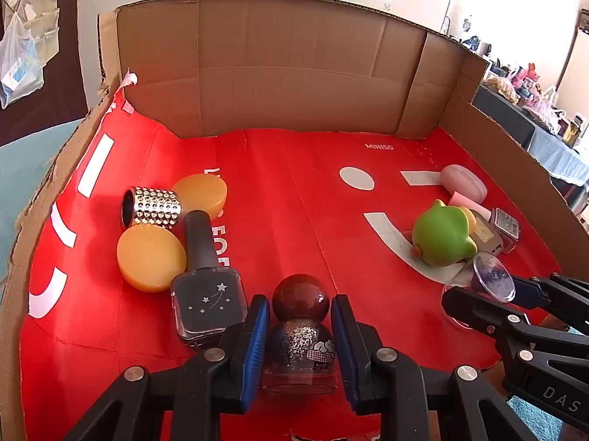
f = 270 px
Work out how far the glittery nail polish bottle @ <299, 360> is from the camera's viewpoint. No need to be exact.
4 in
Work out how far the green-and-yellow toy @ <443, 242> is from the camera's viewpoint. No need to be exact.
6 in
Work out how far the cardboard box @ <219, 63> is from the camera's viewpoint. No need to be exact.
7 in
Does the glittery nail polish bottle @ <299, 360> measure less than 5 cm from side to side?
yes
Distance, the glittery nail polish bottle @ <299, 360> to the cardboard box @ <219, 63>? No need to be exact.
9 in
